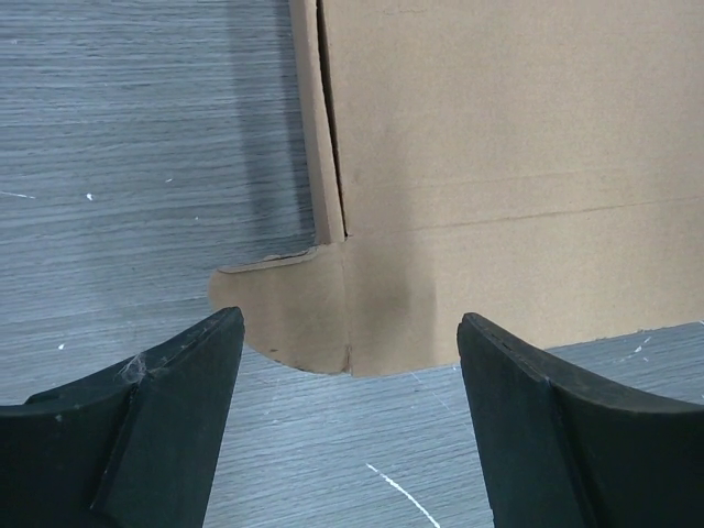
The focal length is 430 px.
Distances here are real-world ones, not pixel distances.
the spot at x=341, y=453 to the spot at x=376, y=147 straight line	168 mm
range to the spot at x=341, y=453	239 mm
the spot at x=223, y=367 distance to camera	130 mm
